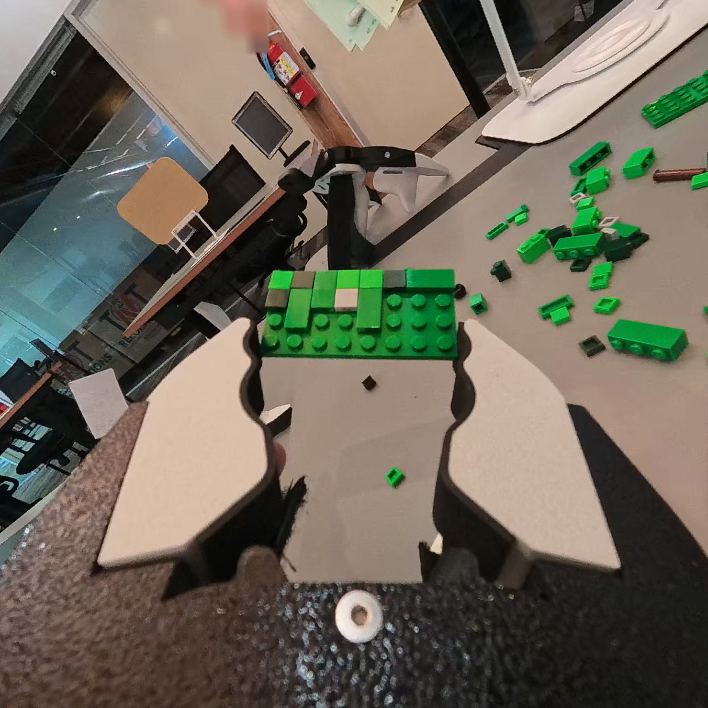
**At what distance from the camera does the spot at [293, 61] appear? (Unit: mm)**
1941

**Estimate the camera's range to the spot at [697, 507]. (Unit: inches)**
4.6

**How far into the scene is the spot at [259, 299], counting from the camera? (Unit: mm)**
3820

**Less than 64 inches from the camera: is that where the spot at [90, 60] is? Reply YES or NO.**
NO

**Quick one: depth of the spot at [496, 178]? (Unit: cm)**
35.3

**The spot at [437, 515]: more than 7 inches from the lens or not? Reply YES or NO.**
NO

